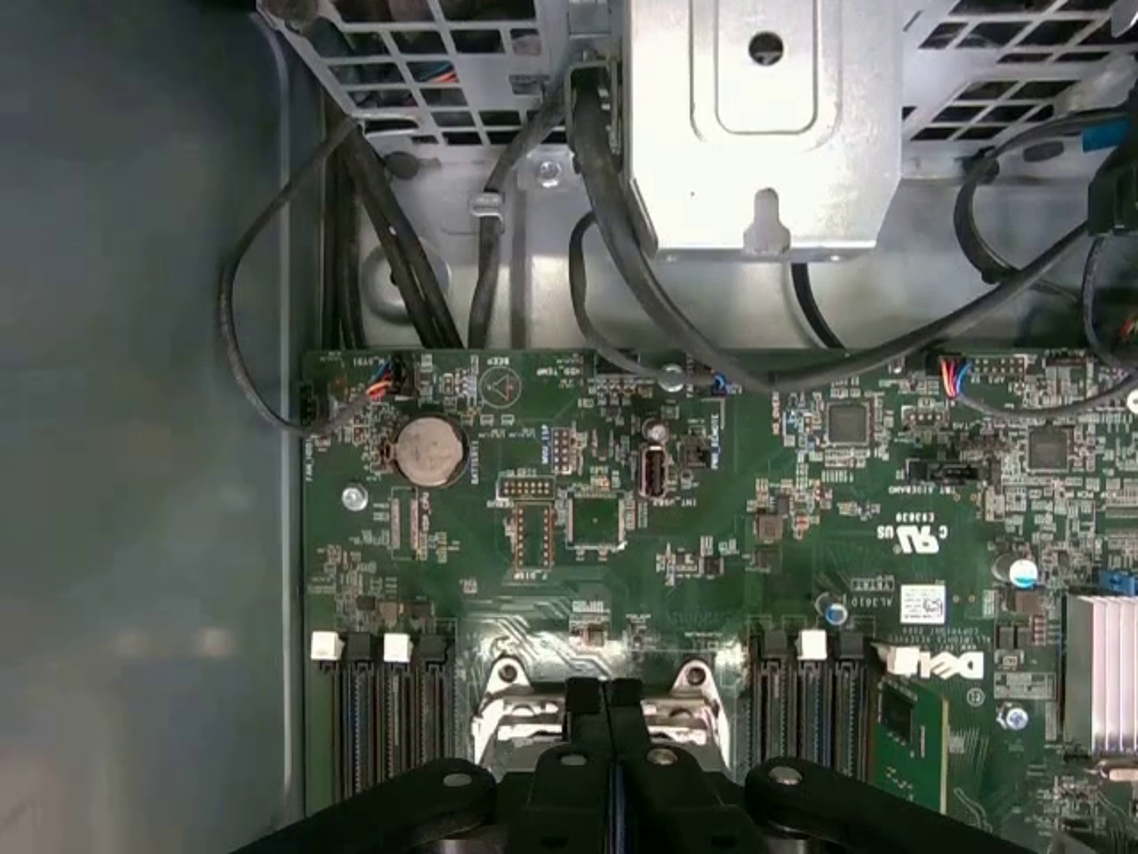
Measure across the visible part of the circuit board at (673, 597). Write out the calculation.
Real size ≈ 22.5 cm
Edge pixels: (305, 590), (1064, 606)
Apparent size = √((1064 − 305)² + (606 − 590)²) = 759 px
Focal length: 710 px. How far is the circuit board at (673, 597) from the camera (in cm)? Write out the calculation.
Depth = focal length × real size ÷ apparent size = 710 × 22.5 ÷ 759 = 21.0 cm
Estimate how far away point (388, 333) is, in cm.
22.8
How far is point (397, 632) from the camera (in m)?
0.212
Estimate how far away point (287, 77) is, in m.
0.203
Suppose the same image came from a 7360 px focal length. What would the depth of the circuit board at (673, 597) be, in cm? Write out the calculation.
Depth = focal length × real size ÷ apparent size = 7360 × 22.5 ÷ 759 = 218.2 cm
